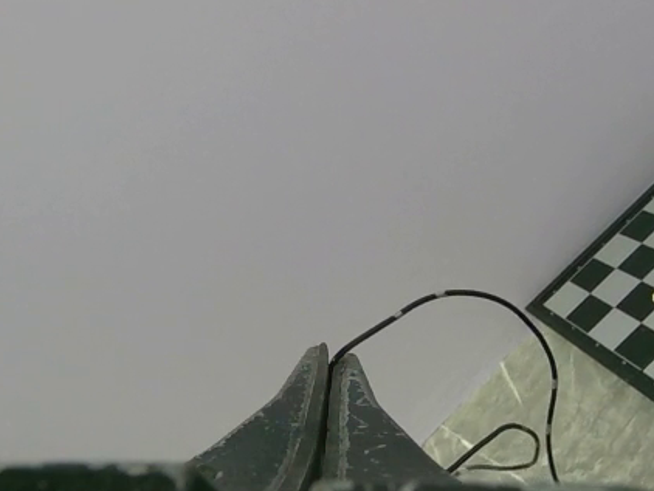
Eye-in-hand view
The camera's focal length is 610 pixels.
**Tell me by how much the point at 454,273 is farther from the camera than the point at 155,262. Answer in mm. Roughly is fine.**
89 mm.

**Tell me by how much the point at 493,284 is farther from the camera than the point at 106,183. Answer in mm. Roughly is fine.**
133 mm.

**Estimate the camera's range to the point at 493,0. Answer in mm. Roughly is fine.**
535 mm.

**Can you tell if the point at 90,321 is more than 300 mm away from the camera? (Y/N)**
Y.

**How far from the camera would you say the point at 402,45 is, in mm? Roughly is fine.**
521 mm.

**What is the true 3D distance from the point at 402,45 to the point at 493,284, in mm? Roughly is fine.**
250 mm.

